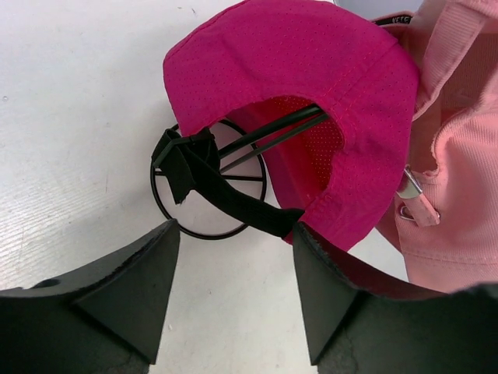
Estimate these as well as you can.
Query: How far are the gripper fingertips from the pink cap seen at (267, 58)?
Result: 8.0 cm
